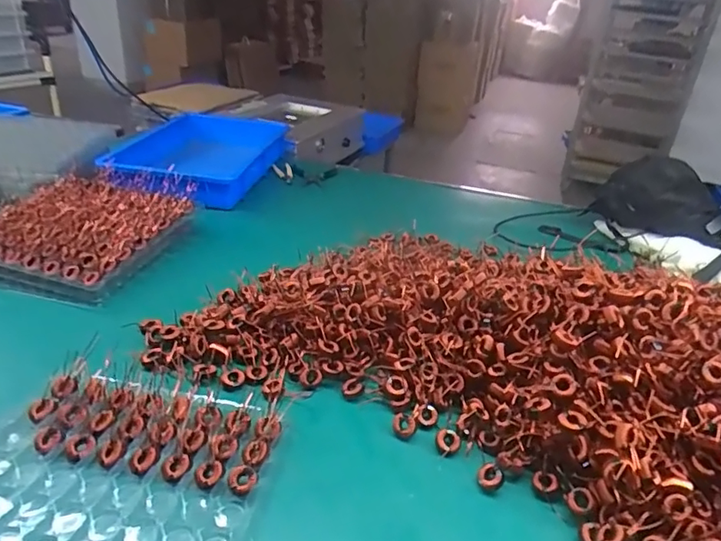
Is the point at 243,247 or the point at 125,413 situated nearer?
the point at 125,413

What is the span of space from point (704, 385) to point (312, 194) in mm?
912

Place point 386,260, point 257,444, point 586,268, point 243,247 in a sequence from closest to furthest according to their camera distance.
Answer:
point 257,444
point 586,268
point 386,260
point 243,247

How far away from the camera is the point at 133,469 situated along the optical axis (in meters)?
0.512

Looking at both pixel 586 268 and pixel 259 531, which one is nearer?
pixel 259 531

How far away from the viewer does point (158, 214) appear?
87.2 centimetres

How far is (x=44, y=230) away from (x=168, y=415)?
411mm

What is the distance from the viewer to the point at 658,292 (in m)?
0.574

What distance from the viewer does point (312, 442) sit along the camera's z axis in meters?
0.569

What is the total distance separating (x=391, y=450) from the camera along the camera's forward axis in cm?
56.9

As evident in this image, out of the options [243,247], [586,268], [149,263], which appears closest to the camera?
[586,268]

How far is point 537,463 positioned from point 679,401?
15.4 centimetres

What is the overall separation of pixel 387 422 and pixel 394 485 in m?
0.076

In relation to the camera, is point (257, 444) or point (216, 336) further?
point (216, 336)

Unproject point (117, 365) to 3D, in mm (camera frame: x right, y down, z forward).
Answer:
(-277, 108, 611)

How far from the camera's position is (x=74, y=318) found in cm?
73.7

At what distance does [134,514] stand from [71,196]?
2.035ft

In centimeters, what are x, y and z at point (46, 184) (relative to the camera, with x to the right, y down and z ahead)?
(-53.4, -14.6, 91.8)

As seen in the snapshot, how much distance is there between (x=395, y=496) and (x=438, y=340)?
0.189 m

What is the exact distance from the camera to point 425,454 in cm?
56.7

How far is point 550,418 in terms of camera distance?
1.755 feet

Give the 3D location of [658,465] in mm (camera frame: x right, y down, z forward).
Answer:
(280, 183, 484)

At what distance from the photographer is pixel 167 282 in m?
0.889
